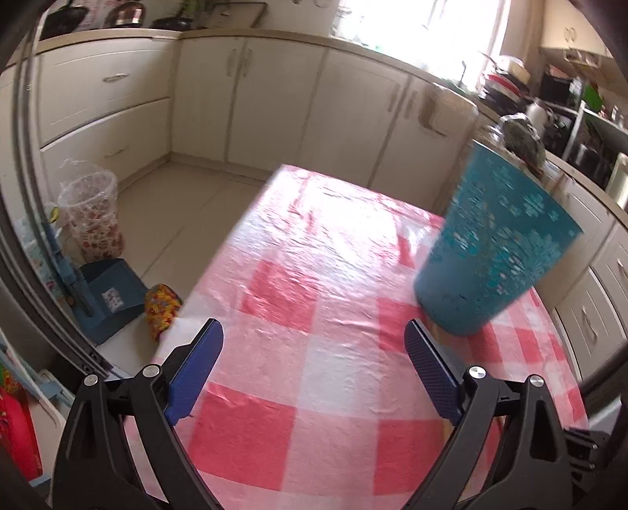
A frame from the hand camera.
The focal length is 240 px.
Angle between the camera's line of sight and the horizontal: 41 deg
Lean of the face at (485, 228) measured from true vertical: 5 deg
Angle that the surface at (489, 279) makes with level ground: 86 deg
